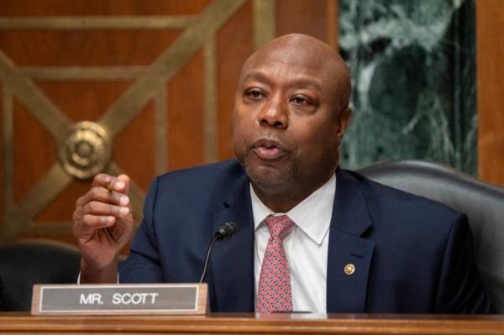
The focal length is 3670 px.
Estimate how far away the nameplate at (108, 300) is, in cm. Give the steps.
Opposite edges: (31, 298), (208, 298)
Actual size across the view ≈ 22.6 cm
Size in pixels = 208 - 31 = 177 px
Distance from the camera = focal length × actual size / size in pixels = 3670 × 22.6 / 177 = 468.6 cm
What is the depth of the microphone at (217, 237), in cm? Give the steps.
Opposite edges: (235, 223), (199, 281)
Actual size across the view ≈ 9.2 cm
Size in pixels = √((235 - 199)² + (281 - 223)²) = 68 px
Distance from the camera = focal length × actual size / size in pixels = 3670 × 9.2 / 68 = 496.5 cm
